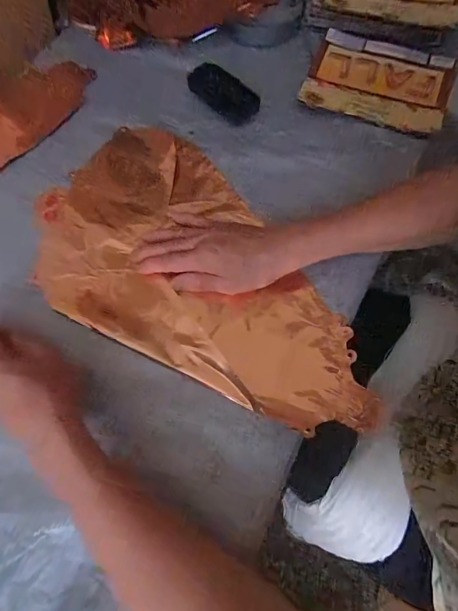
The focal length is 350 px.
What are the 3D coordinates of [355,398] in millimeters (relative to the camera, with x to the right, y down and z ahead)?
(123, 90, 336)

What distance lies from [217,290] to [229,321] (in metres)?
0.035

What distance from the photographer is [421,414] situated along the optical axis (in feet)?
1.264

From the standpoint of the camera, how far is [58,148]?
0.484m

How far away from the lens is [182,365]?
1.138 ft

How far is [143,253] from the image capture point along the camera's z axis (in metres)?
0.406

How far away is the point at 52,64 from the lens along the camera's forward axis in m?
0.544

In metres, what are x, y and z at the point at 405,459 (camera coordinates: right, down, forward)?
(0.189, 0.165, 0.372)

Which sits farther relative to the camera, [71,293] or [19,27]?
[19,27]

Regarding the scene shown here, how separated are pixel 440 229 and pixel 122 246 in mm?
348

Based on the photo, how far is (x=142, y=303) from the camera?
385mm

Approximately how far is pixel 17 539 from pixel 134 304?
233 millimetres

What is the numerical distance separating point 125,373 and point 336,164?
36.5cm

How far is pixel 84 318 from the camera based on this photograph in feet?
1.233

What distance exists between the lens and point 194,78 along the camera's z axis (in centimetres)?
49.0

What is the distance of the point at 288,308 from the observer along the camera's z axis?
0.381m

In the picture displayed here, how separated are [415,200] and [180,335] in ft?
0.909

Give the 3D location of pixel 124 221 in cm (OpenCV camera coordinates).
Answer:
(-12.9, -10.3, 42.7)

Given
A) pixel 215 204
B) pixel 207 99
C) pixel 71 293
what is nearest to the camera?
pixel 71 293

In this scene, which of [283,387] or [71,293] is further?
[71,293]

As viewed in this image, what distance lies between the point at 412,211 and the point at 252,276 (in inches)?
6.87

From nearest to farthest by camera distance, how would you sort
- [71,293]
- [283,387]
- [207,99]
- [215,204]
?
1. [283,387]
2. [71,293]
3. [215,204]
4. [207,99]

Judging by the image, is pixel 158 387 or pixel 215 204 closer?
pixel 158 387
